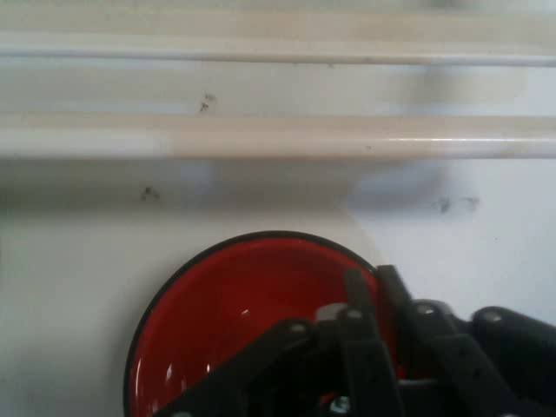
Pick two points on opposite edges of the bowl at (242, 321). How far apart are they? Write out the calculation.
True size: about 13.2 cm
Edges: (127, 359), (344, 247)
Apparent size = sqrt((344 - 127)^2 + (359 - 247)^2) = 244 px
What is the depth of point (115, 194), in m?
0.34
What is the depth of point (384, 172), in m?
0.36
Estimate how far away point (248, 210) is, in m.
0.35
